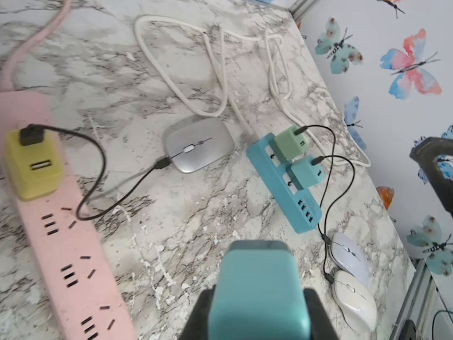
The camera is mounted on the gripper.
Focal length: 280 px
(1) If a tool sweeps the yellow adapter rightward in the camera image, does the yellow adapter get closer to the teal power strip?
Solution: yes
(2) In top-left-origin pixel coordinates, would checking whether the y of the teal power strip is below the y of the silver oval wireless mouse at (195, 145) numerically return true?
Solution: no
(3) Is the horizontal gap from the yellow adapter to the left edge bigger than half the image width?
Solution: no
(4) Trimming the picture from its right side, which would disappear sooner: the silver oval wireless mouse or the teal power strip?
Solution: the teal power strip
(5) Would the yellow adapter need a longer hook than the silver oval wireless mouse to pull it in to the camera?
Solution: no
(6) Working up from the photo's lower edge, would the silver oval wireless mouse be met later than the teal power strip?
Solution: yes
